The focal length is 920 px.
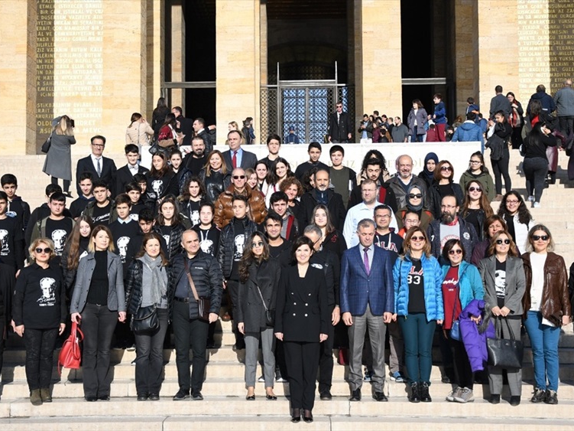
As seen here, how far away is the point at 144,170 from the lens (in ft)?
41.5

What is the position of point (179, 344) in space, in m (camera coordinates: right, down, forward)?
(-1.11, 1.33, 9.53)

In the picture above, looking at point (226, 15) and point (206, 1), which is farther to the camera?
point (206, 1)

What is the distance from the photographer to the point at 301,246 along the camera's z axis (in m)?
9.14

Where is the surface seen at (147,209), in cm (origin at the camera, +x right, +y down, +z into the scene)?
(-157, -7, 1037)

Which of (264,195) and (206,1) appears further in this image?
(206,1)

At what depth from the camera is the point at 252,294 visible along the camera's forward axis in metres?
9.54

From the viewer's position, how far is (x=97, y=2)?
24.3 m

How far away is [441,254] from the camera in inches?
390

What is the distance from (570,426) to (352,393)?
83.9 inches

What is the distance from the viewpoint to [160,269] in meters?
9.62

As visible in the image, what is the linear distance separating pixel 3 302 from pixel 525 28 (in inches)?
707

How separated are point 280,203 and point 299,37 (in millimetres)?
23008

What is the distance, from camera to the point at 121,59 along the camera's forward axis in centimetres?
2297

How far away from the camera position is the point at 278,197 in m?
10.2

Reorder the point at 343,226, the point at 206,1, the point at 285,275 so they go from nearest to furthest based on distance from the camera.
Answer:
the point at 285,275 < the point at 343,226 < the point at 206,1

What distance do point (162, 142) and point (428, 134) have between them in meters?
6.93

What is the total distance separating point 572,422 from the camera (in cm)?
898

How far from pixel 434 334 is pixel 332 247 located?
1547mm

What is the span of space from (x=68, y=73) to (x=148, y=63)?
7.15ft

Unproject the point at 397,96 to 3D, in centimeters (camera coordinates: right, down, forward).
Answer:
(265, -283, 2203)

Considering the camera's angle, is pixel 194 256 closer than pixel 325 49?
Yes

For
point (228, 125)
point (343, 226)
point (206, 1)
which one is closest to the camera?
point (343, 226)
